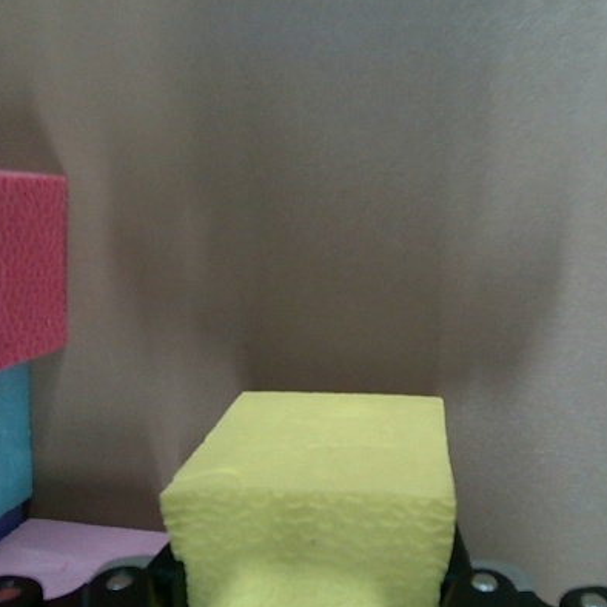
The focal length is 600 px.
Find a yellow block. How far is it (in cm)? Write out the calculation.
Location: (308, 515)
Edge pixels: (171, 539), (452, 539)
Apparent size = 452 - 171 = 281 px
Physical size ≈ 5.7 cm
Distance from the camera = focal length * physical size / apparent size = 600 * 5.7 / 281 = 12.2 cm
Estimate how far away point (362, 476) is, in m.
0.125
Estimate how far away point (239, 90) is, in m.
0.187
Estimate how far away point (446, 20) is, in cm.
17.4
